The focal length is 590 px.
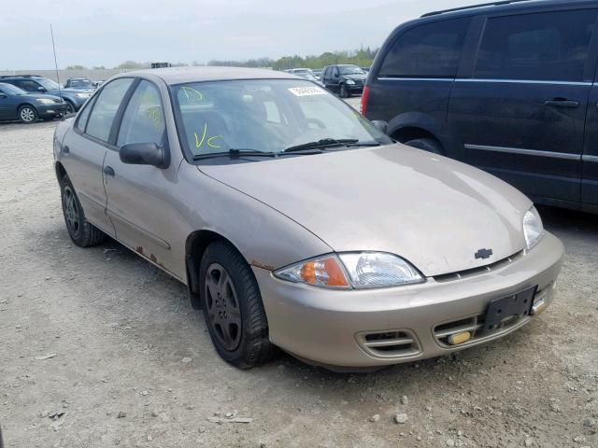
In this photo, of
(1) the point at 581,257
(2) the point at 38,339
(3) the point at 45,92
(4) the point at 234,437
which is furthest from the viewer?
(3) the point at 45,92

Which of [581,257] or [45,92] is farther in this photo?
[45,92]

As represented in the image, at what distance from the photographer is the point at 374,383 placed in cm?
287

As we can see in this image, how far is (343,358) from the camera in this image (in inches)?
102

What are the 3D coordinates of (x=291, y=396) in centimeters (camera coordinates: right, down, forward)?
(-3, 81, 281)

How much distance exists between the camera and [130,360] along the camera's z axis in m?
3.21

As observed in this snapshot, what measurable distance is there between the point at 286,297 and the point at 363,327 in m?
0.36

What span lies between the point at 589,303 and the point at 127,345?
275cm

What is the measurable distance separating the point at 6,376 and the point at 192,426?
117cm

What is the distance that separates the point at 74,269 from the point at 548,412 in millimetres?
3595

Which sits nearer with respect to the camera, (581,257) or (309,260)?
(309,260)

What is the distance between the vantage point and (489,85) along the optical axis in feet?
16.6

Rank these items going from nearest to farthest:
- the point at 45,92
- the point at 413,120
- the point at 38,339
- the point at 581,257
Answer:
the point at 38,339 < the point at 581,257 < the point at 413,120 < the point at 45,92

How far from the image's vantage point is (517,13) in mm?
4977

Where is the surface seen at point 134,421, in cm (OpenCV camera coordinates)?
(-74, 89, 267)

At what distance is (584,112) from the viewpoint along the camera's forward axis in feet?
14.7

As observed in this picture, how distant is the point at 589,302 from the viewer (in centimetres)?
360

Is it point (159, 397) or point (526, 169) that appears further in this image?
point (526, 169)

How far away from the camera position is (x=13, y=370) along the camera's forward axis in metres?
3.18

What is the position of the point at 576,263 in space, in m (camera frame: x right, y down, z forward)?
(1.98, 0.28, 4.24)

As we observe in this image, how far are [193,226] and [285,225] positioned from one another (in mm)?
683

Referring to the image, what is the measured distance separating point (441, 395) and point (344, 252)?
2.72 feet

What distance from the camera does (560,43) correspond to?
15.4ft
